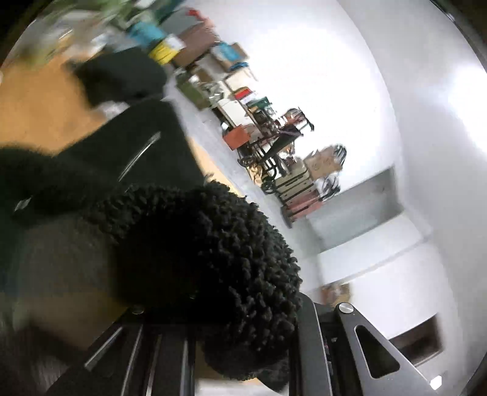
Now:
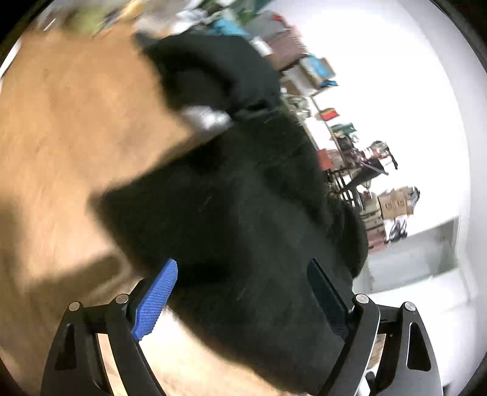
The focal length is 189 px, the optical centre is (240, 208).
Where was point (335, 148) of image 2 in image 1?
[251, 123]
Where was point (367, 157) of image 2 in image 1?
[281, 124]
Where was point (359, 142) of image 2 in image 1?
[276, 113]
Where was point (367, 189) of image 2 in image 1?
[291, 154]
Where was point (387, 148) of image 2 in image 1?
[301, 113]
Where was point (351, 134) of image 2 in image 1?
[266, 107]
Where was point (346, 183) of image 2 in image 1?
[266, 151]
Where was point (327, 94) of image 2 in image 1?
[239, 76]
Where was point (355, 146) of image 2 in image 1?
[272, 117]
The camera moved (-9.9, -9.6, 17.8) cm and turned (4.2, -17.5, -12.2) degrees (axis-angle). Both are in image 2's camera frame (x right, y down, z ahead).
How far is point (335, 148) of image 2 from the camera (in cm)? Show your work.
In image 1: (251, 123)
Lens distortion: too large to triangulate
Depth by eye ≈ 193.0 cm
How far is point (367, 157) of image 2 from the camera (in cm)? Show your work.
In image 1: (281, 124)
Lens distortion: too large to triangulate
Depth by eye ≈ 158.9 cm
